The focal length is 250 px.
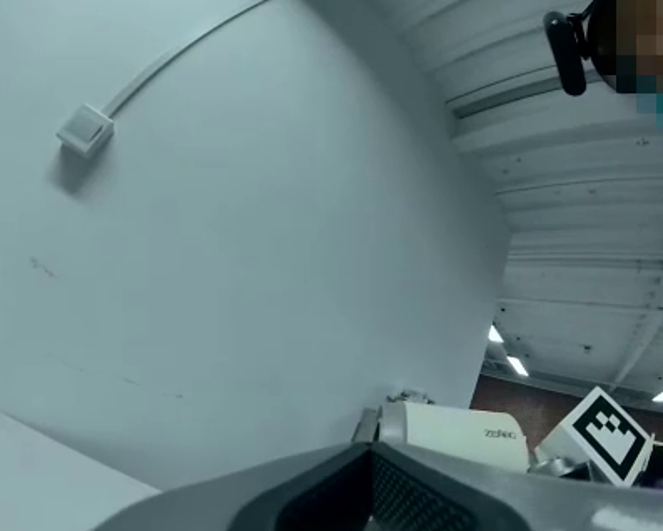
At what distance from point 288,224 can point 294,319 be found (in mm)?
225

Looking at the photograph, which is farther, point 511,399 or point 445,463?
point 511,399

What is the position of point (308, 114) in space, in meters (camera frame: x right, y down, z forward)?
(-0.068, -0.405, 0.653)

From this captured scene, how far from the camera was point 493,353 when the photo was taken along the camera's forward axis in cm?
309.5

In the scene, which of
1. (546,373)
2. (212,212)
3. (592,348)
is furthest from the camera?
(546,373)

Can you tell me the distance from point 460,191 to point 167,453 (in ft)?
4.457

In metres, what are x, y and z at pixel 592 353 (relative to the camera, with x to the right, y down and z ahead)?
(2.996, 0.873, 1.888)

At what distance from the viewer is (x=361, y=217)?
2.397 feet

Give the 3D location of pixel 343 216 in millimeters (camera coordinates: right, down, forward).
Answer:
(31, -135, 695)

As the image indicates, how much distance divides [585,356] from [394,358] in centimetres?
316.6

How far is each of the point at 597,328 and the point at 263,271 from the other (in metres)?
2.926

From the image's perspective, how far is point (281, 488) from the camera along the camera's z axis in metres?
0.059

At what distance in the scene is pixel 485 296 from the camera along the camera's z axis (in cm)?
117.8

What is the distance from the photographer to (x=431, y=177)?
0.942m

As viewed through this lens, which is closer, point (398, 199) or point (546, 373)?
point (398, 199)

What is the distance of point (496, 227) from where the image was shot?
1.302m

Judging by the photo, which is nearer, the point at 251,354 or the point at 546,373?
the point at 251,354

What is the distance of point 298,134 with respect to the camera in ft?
2.080

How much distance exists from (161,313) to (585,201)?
71.93 inches

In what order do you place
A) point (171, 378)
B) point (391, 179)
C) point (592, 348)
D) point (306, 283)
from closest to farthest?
point (171, 378) → point (306, 283) → point (391, 179) → point (592, 348)

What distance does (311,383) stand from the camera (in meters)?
0.595

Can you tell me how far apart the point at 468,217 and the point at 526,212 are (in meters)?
0.588

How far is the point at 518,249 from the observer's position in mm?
1559
